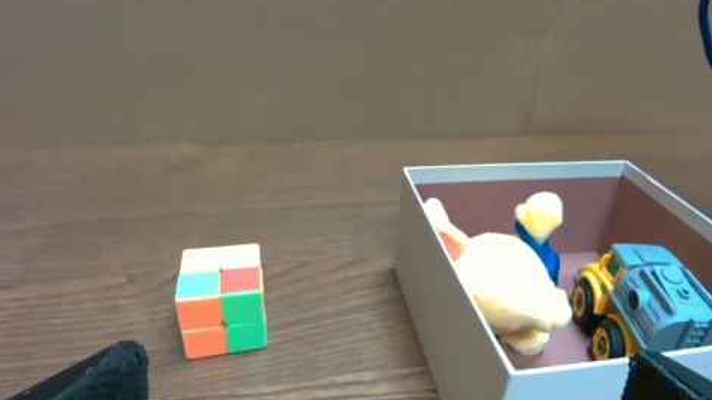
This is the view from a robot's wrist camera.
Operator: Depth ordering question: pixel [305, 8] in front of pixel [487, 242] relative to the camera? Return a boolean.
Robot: False
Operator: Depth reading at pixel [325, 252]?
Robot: ~0.417m
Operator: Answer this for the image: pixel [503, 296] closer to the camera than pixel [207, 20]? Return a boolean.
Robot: True
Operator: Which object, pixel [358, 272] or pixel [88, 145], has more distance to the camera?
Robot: Pixel [88, 145]
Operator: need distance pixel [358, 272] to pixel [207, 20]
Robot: ~0.328m
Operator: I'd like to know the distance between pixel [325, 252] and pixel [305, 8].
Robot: ~0.286m
